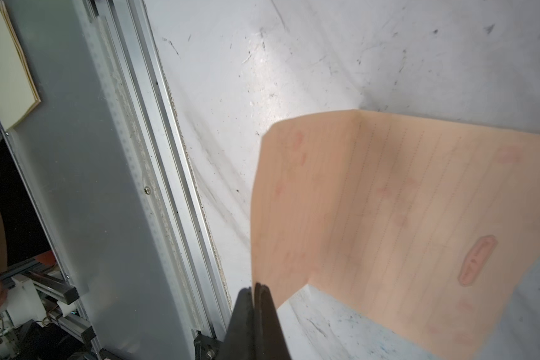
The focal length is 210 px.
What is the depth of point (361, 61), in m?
0.127
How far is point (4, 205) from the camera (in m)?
0.560
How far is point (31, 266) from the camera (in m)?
0.598
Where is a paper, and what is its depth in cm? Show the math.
Position in the image: (408, 213)
Endpoints: (391, 328), (420, 118)
Size in pixels = sqrt((420 - 391)^2 + (328 - 118)^2) = 212 px
True size: about 14.1 cm
Distance = focal length * true size / size in pixels = 210 * 14.1 / 212 = 14.0 cm
